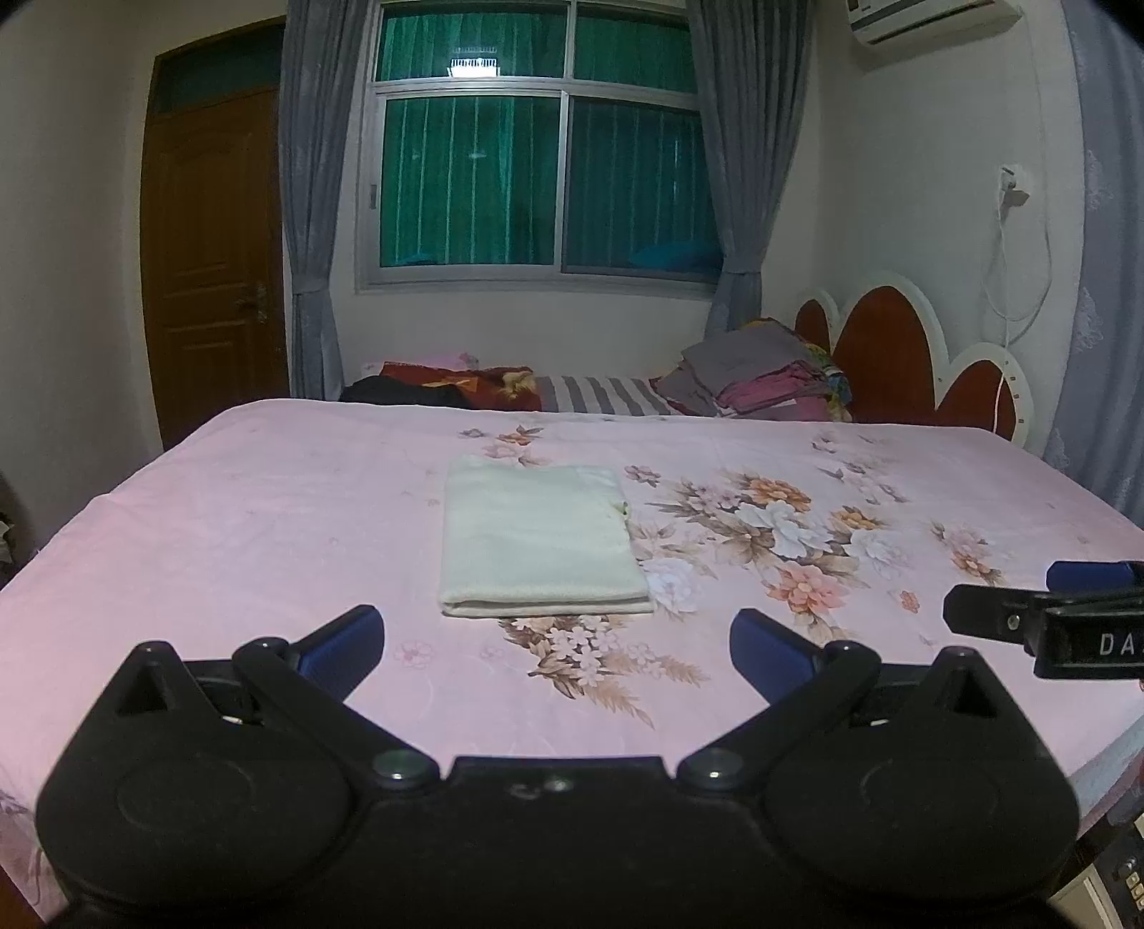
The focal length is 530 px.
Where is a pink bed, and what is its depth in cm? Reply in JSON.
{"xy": [251, 515], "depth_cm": 53.7}
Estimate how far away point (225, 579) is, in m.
0.430
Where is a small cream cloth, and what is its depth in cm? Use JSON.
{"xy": [540, 547], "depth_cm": 48.7}
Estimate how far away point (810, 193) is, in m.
2.077
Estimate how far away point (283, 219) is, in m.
1.824
